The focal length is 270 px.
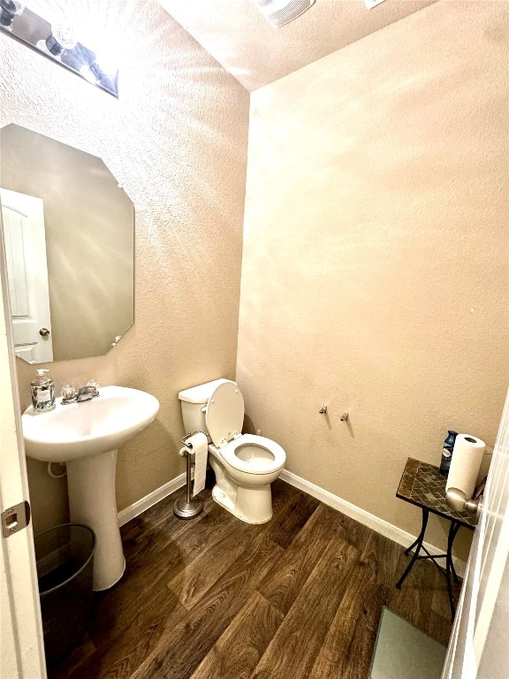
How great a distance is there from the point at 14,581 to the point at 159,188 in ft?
5.11

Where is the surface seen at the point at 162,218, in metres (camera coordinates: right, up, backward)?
(-0.50, 0.66, -1.47)

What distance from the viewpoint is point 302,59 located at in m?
1.53

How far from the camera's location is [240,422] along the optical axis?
1.91 m

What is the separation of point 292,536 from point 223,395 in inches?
35.4

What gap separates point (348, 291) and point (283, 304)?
1.44 ft

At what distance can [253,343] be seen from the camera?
2.02 metres

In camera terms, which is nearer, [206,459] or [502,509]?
[502,509]

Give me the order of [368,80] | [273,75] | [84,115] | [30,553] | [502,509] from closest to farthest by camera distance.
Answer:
1. [502,509]
2. [30,553]
3. [84,115]
4. [368,80]
5. [273,75]

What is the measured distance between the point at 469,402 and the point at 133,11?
236 cm

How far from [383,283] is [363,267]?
5.5 inches

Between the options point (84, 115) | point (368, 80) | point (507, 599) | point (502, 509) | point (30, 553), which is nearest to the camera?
point (507, 599)

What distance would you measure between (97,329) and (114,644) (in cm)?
127

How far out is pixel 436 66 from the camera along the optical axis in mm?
1225

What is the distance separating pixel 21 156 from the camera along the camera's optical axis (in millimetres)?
1010

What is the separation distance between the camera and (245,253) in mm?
1982

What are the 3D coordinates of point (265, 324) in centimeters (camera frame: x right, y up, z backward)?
(8, 10, -193)

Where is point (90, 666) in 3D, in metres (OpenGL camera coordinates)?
(-0.59, -1.18, -0.98)

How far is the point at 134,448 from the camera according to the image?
1.54m

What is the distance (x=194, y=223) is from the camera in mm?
1630

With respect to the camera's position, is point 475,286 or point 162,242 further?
point 162,242

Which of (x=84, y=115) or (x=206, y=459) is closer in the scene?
(x=84, y=115)

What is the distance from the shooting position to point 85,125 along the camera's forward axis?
44.9 inches
